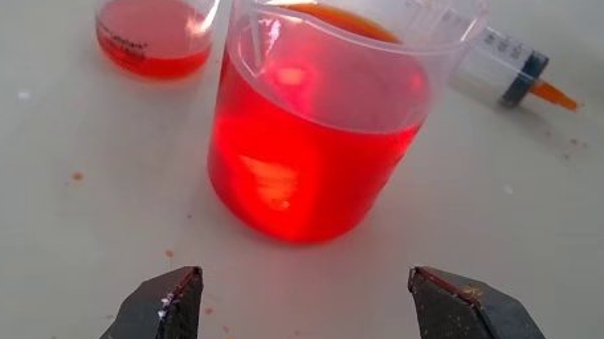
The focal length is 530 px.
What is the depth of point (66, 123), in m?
0.25
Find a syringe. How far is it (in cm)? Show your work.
Pixel: (501, 68)
Edge pixels: (509, 106), (534, 49)
Span in pixels = sqrt((534 - 509)**2 + (106 - 49)**2) = 62 px
Physical span ~ 3.9 cm
Distance from the camera = focal length * physical span / span in pixels = 530 * 3.9 / 62 = 33.3 cm
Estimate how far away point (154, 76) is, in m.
0.28
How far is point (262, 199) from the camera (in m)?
0.22
